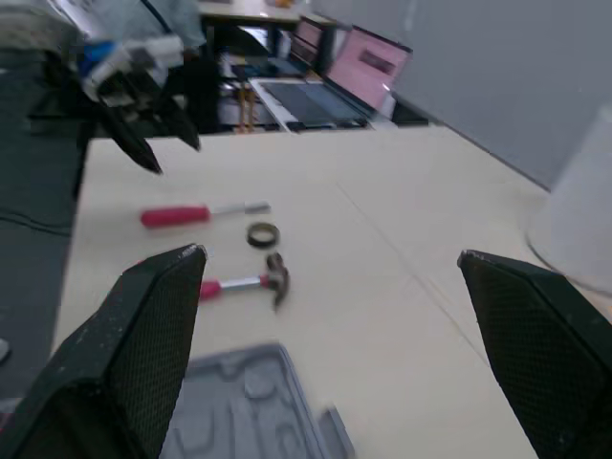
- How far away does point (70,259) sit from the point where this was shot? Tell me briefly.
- Measured from the camera, point (70,259) is 42.3 centimetres away.
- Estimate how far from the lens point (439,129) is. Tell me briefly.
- The range from the camera to point (439,129) is 85.9 centimetres.
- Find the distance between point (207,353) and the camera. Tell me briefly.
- From the lens, point (207,353) is about 34.0 centimetres away.
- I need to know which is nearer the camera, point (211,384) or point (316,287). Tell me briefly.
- From the camera's viewpoint, the closer of point (211,384) and point (316,287) is point (211,384).
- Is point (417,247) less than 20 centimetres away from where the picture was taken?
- no
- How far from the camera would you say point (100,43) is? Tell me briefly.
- Along the camera's viewing axis, point (100,43) is 39.4 centimetres out.
